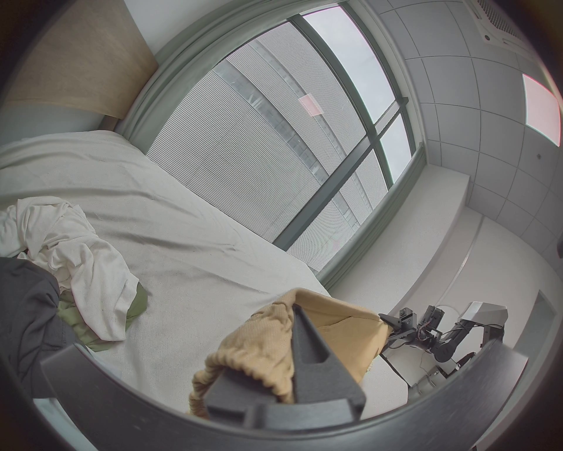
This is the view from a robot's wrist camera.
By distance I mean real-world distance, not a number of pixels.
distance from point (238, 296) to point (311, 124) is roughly 137.3 centimetres
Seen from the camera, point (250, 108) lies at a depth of 92.7 centimetres.
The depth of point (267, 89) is 90.1 centimetres.
